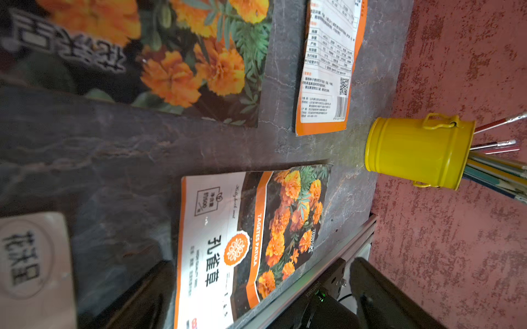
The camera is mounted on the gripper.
1. Ignoring left-right and up-down, how far ahead of the fingers along the tool axis is the marigold seed bag at [251, 237]? (in metres) Reply in plain English.
The approach depth from the fingertips to the marigold seed bag at [251, 237] is about 0.045 meters.
2. side-to-side offset of the marigold seed bag at [251, 237] from fingertips
(in metres) Reply in plain English.
The TCP must translate sideways to align with the marigold seed bag at [251, 237], by 0.008 meters left.
